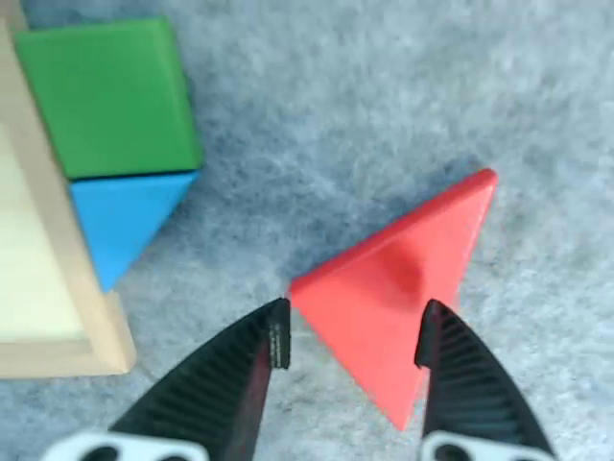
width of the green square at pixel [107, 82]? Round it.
0.04 m

